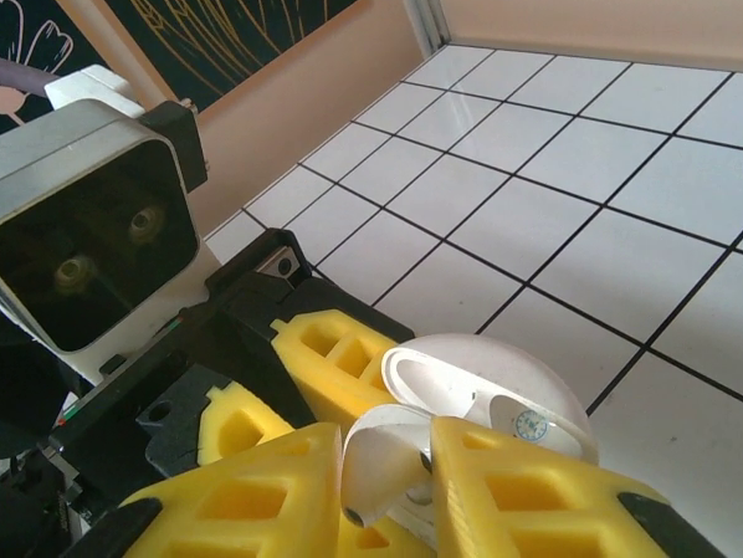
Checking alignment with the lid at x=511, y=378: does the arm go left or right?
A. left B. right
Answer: B.
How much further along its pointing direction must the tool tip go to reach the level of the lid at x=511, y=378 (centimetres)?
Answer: 0.8 centimetres
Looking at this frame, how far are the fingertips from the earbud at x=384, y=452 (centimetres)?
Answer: 0.3 centimetres
